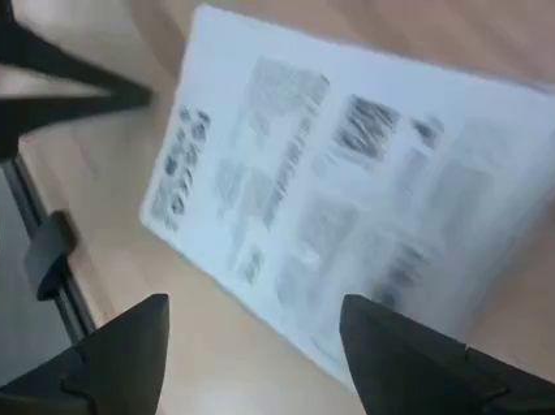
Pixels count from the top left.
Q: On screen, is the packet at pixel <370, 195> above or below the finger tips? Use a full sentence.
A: In the photo, the packet at pixel <370, 195> is above the finger tips.
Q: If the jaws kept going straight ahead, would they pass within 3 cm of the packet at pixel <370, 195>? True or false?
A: False.
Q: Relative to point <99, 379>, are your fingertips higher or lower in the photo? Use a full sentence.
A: The fingertips are higher in the photo.
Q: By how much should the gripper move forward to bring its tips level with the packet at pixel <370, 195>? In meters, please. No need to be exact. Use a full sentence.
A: The approach-axis offset between the TCP and the packet at pixel <370, 195> is 0.03 m.
